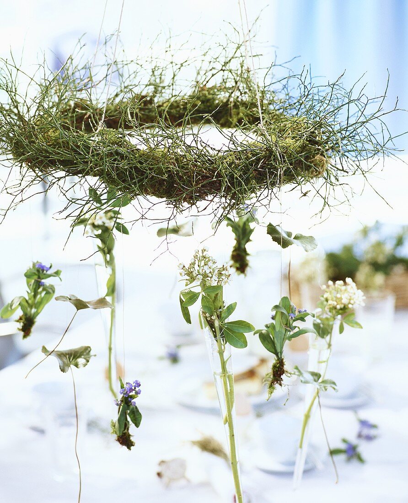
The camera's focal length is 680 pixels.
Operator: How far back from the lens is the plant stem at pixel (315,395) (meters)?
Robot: Approximately 0.893 m.
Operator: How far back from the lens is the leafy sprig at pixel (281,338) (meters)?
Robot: Approximately 0.805 m.
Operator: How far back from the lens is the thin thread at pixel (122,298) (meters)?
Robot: Approximately 0.874 m.
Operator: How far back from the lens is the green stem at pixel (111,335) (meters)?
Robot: Approximately 0.966 m.
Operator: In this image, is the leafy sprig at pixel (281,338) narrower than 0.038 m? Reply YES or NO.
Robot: NO
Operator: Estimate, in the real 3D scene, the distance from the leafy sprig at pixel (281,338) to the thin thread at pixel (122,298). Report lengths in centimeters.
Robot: That's roughly 21.2 cm.
